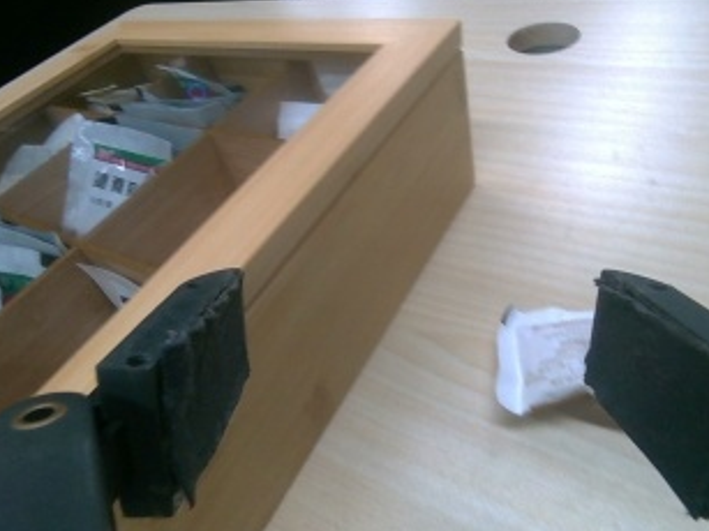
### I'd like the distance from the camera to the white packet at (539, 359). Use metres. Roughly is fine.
Estimated at 0.18 metres.

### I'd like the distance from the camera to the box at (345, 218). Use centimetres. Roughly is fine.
Its depth is about 17 centimetres.

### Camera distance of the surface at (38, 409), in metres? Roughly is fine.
Approximately 0.06 metres.

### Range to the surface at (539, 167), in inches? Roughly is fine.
It's roughly 10 inches from the lens.

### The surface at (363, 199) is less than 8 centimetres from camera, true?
no

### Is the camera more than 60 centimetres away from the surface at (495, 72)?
no

